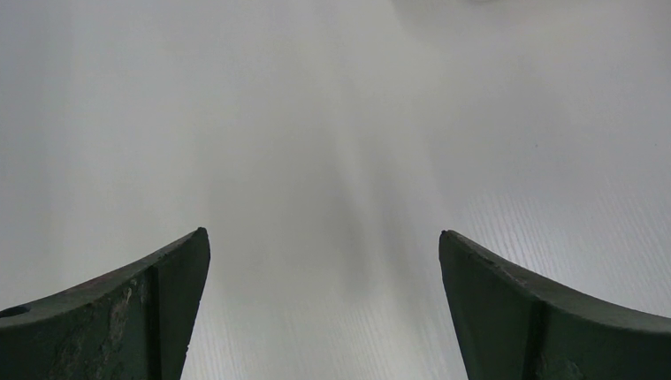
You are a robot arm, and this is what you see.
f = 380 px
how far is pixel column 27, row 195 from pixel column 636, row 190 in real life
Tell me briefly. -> I'd say 522 mm.
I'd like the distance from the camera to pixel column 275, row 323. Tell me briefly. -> About 298 mm.
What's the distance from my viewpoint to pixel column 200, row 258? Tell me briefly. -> About 138 mm.
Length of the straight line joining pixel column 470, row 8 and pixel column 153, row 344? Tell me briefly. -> roughly 318 mm
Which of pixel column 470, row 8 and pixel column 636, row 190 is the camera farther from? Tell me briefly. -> I'd go with pixel column 470, row 8.
